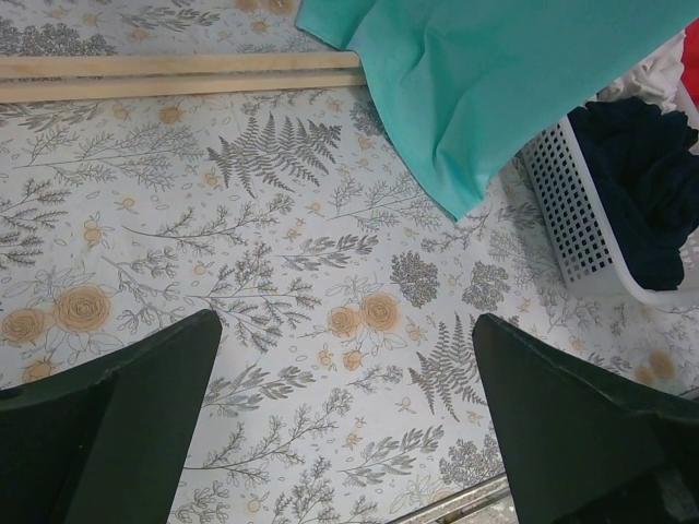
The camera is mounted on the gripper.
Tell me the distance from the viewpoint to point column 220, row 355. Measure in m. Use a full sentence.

The camera is separated from point column 220, row 355 by 0.366m.

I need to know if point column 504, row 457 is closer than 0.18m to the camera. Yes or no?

yes

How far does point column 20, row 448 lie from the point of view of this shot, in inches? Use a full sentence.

From the lens, point column 20, row 448 is about 2.4in away.

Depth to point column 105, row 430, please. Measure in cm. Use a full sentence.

In camera coordinates, point column 105, row 430 has a depth of 8.3cm.

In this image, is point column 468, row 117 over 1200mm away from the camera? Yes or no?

no

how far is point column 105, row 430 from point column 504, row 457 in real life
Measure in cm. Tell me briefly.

Straight-line distance, point column 504, row 457 to point column 105, row 430: 10.4cm.

